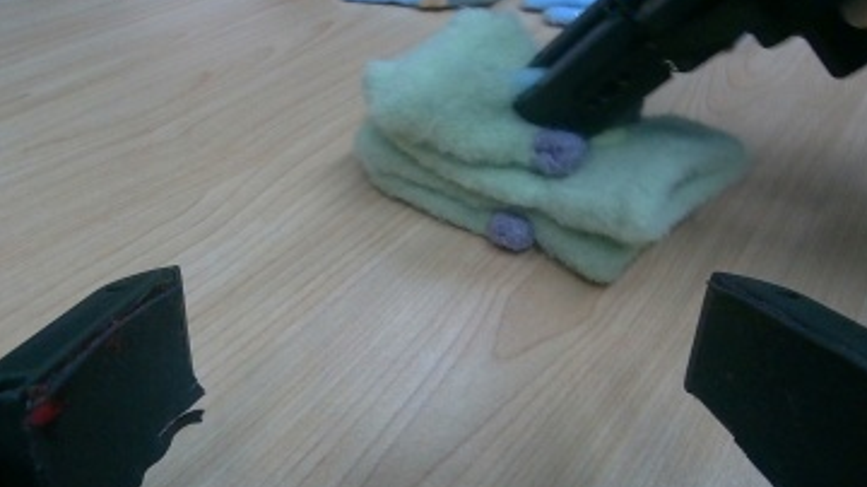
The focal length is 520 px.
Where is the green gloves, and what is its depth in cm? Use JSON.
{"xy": [629, 186], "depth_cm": 14.8}
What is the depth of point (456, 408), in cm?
13.7
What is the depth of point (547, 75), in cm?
15.7
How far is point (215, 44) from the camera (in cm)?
31.5
